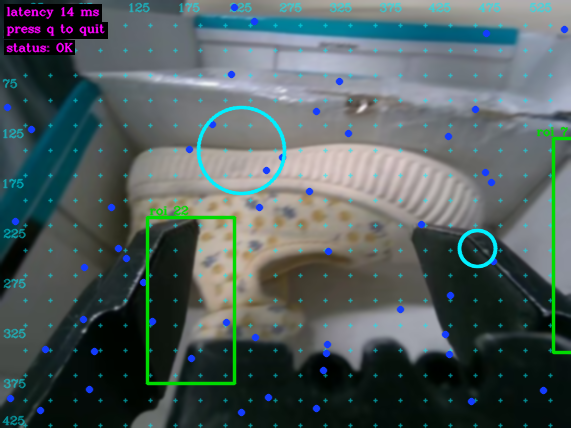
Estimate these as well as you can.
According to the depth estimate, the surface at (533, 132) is 13cm from the camera.
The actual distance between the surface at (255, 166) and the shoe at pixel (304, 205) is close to 3cm.
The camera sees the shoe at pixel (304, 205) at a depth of 15cm.
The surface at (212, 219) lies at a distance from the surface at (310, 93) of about 7cm.
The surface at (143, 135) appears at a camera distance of 19cm.
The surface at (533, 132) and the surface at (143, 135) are 18cm apart.
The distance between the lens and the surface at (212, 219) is 16cm.
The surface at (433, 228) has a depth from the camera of 9cm.
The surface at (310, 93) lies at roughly 14cm from the camera.
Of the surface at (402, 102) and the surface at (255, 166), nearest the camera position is the surface at (402, 102).
